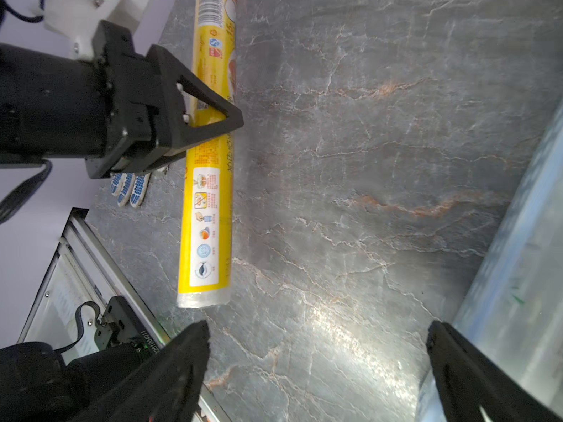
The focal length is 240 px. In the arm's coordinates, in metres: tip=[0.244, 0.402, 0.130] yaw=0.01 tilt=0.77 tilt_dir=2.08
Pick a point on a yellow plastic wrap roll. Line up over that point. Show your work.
Yellow plastic wrap roll: at (206, 216)
Where the gripper would land: (374, 295)
Error right in the picture ~ -0.117 m
Error up in the picture ~ 0.057 m
Picture right, in the arm's axes = (cos(yaw), sin(yaw)) = (cos(0.01), sin(0.01)) = (1.000, 0.010)
Picture up, in the arm's axes = (-sin(yaw), cos(yaw)) = (-0.010, 1.000)
Move = error right * picture right + error up * picture up = -0.117 * (1.000, 0.010) + 0.057 * (-0.010, 1.000) = (-0.118, 0.056) m
Target = tip + move = (0.244, 0.402) + (-0.118, 0.056) = (0.126, 0.458) m
Distance to move = sqrt((-0.118)**2 + 0.056**2) = 0.131 m
Lined up before the move (within 0.02 m)? 0.131 >= 0.02, so no
